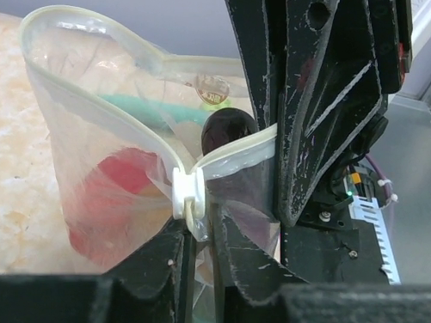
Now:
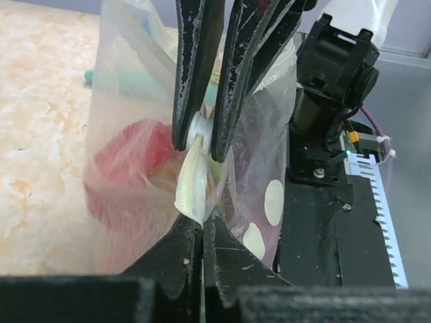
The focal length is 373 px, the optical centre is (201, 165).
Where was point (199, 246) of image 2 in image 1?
on the gripper
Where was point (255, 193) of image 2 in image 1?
moved
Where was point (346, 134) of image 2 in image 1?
[348, 175]
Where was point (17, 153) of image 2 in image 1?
[14, 181]
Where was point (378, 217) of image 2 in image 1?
[384, 266]
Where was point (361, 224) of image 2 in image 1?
[368, 272]
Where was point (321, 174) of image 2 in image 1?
[327, 218]
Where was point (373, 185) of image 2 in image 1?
[378, 231]
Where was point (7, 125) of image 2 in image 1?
[3, 150]
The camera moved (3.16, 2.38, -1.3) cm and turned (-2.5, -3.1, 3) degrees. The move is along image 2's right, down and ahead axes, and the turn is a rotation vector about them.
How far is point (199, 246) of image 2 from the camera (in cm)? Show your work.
Same point in image 1: it moves with the camera, so can't triangulate
Depth by eye ≈ 9.9 cm
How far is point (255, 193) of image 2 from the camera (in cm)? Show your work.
Same point in image 1: it moved, so can't triangulate
Depth by eye ≈ 18.1 cm
